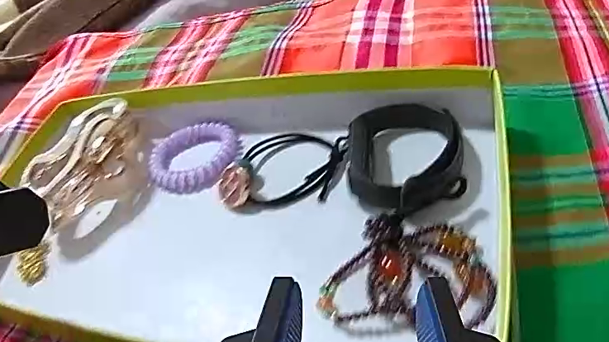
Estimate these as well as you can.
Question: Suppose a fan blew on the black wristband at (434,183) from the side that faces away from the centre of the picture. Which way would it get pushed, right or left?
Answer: left

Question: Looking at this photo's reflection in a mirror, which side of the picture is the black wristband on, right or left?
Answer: left

